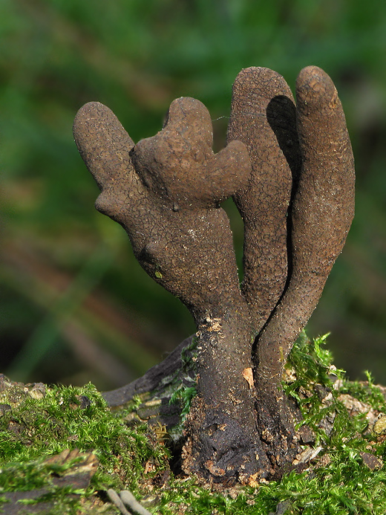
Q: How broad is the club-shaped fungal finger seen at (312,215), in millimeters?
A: 9
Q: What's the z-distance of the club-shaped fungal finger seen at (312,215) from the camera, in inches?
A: 5.0
